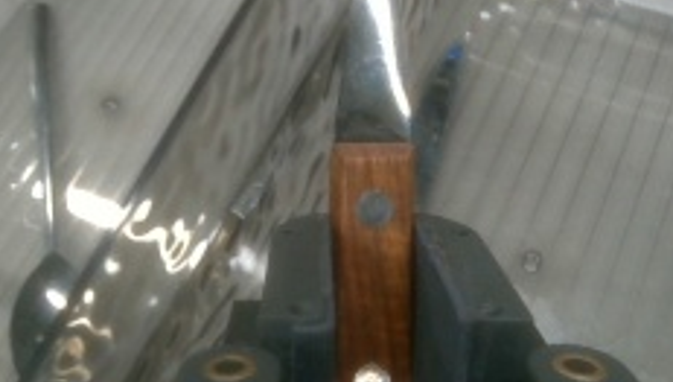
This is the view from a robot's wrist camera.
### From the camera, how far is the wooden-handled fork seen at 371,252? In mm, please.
Approx. 84mm

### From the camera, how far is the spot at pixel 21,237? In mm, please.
Approx. 243mm

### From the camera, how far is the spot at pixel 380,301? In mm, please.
Approx. 84mm

